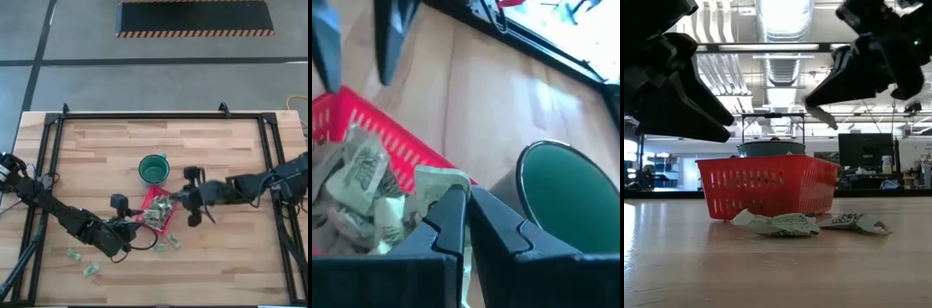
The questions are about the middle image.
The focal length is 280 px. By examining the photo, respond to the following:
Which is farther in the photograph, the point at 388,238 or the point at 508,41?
the point at 508,41

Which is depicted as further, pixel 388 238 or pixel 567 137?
pixel 567 137

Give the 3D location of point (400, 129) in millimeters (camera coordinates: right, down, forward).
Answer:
(-50, -19, 210)

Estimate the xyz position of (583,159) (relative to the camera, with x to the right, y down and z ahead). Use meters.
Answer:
(0.099, 0.005, 0.243)

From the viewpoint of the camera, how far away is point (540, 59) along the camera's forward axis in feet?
1.796

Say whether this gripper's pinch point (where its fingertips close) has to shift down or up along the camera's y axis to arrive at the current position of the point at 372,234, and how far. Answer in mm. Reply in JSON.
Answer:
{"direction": "down", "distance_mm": 33}

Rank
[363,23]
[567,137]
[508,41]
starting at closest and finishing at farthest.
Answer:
[363,23] < [567,137] < [508,41]

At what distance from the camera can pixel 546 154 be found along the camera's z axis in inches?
9.13

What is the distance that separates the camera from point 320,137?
0.694 feet

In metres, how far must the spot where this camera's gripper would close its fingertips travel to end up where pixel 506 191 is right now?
0.098

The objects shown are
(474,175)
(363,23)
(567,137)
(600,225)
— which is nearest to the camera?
(600,225)

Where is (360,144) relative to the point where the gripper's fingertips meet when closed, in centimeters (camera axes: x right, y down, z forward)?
(-8.0, -2.5, 9.1)

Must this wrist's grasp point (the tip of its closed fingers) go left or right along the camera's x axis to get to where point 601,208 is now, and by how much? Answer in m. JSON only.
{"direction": "right", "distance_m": 0.109}

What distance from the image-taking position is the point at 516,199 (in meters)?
0.187

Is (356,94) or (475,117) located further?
(475,117)

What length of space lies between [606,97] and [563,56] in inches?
4.91

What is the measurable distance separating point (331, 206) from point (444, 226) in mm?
137

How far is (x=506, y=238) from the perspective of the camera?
0.068 m

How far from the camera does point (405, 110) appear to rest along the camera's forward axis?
30.5cm

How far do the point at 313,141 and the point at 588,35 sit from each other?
418.0 centimetres

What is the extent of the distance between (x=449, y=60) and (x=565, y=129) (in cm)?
21.0

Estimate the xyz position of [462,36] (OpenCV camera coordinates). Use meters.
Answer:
(-0.006, -0.196, 0.463)

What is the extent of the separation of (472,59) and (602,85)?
12.38 inches

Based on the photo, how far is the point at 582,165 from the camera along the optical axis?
0.800 ft

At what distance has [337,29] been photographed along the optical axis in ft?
0.620

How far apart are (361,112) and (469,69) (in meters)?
0.240

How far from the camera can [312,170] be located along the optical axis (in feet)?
0.621
